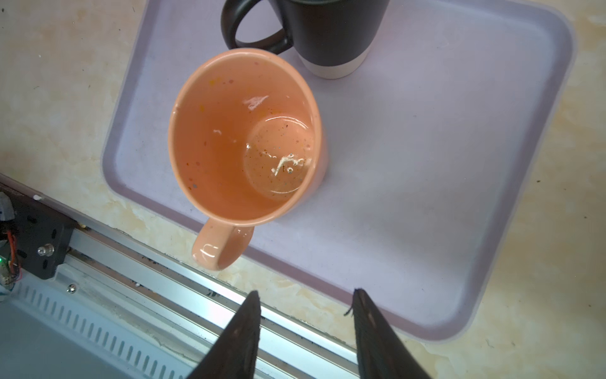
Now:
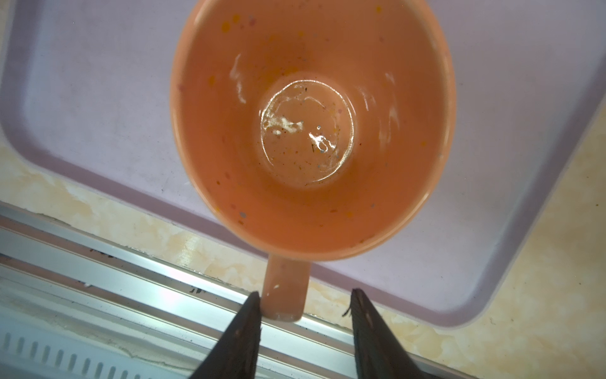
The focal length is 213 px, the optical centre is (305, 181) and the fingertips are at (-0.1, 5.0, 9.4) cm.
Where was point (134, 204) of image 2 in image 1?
[172, 219]
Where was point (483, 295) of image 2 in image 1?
[467, 309]
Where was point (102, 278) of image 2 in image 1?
[147, 279]
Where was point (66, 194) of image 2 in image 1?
[131, 214]
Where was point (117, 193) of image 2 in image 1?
[162, 212]
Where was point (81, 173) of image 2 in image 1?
[142, 199]
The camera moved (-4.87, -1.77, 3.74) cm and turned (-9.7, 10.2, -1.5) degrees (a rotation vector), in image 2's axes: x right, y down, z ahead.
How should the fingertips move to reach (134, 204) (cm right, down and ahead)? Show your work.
Same point in image 1: (172, 219)
Lens distortion: small, but non-square pixels can throw off triangulation
Estimated depth ≈ 15.1 cm
Right of the camera ≈ -12.2 cm
Down from the camera ≈ 1.5 cm
Offset = (right, down, depth) - fingertips = (-12.2, 1.5, 15.1) - (-0.1, 5.0, 9.4) = (-12.1, -3.5, 5.7) cm
Is that point where the fingertips would close? no
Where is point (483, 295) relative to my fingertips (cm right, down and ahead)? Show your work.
Same point in image 1: (467, 309)
Lens distortion: small
Without the rotation = (467, 309) rotated by (9.7, -10.2, 1.5) degrees = (402, 257)
Disparity in x = 402 - 483 = -81 px
Pixels from centre = 402 - 305 = 97 px
Depth = (focal length × move right - pixels from centre × move ahead) / disparity = (213 × (-4.87) - 97 × 3.74) / (-81) = (-1037.31 - 362.78) / (-81) = -1400.09 / (-81) = 17.3 cm
Right of the camera ≈ 14.5 cm
Down from the camera ≈ 8.7 cm
Offset = (right, down, depth) - fingertips = (14.5, 8.7, 17.3) - (-0.1, 5.0, 9.4) = (14.6, 3.7, 7.9) cm
Is that point where the fingertips would close? no
